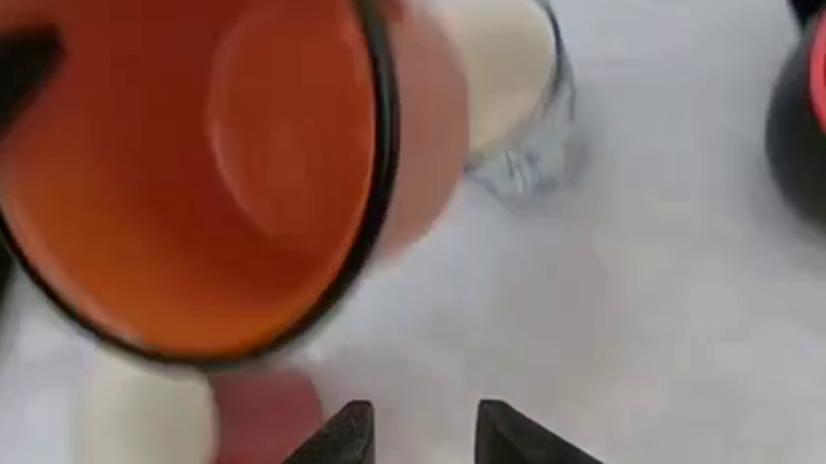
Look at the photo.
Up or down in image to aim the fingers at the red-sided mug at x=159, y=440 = down
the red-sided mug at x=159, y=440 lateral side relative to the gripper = left
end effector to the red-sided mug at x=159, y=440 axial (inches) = 7.0
